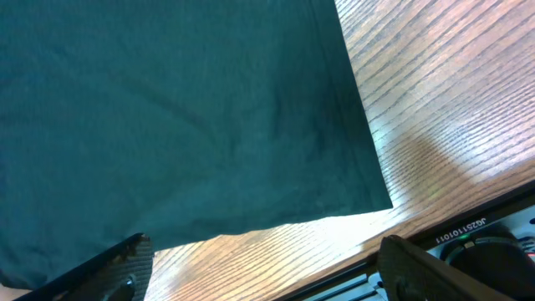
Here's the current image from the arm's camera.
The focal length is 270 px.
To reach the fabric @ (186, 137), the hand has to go left.
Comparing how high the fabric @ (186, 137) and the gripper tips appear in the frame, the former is higher.
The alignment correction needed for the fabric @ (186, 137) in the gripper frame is 0.080 m left and 0.032 m down.
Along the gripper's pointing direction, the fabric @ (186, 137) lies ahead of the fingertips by 0.183 m.
